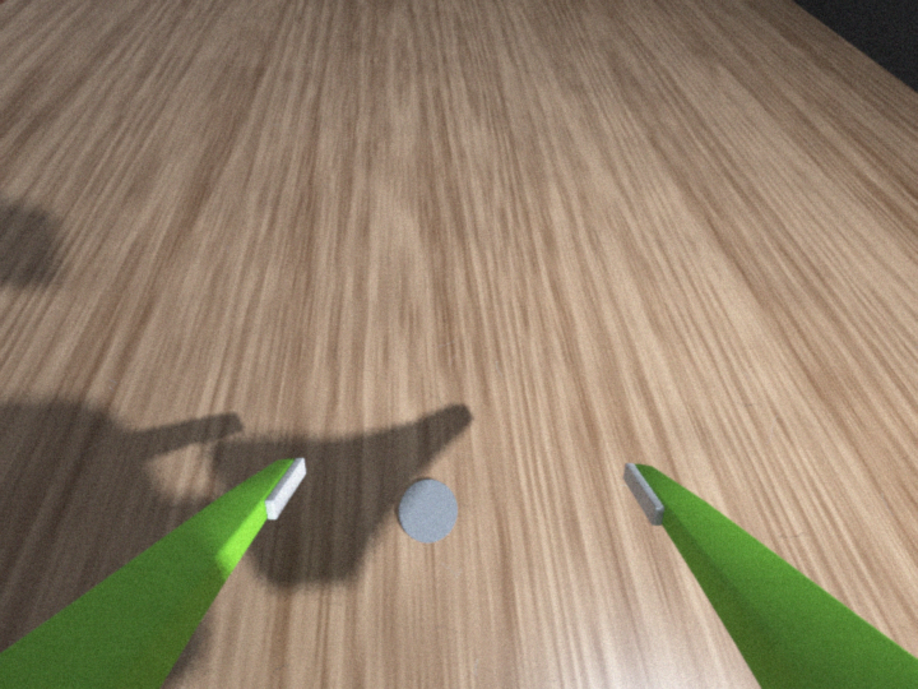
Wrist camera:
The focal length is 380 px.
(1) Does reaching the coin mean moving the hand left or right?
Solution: Left.
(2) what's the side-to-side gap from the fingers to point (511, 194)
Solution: About 3.1 cm to the right, I think.
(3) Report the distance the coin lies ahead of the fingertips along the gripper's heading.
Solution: 2.4 cm forward.
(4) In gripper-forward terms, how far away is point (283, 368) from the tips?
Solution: Around 6.0 cm forward.
